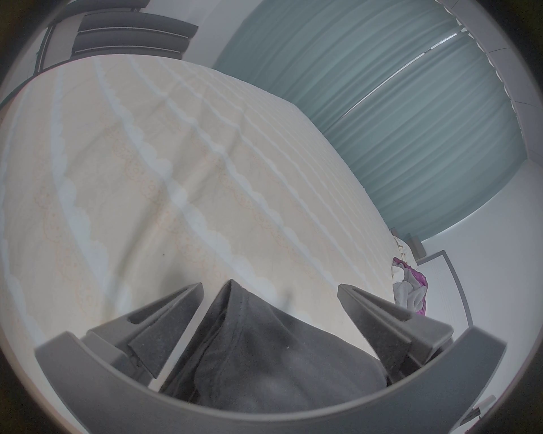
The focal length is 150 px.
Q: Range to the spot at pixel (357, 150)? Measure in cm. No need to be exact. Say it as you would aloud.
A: one hundred twenty-two centimetres
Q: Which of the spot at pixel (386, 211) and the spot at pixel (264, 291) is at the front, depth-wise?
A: the spot at pixel (264, 291)
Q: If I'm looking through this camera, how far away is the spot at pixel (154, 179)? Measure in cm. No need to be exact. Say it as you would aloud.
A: ten centimetres
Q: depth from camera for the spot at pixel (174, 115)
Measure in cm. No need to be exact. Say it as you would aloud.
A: fourteen centimetres
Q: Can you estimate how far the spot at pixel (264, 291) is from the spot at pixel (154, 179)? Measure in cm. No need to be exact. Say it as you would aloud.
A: thirteen centimetres
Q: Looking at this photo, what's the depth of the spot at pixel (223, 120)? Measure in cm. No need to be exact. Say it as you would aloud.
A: twenty centimetres
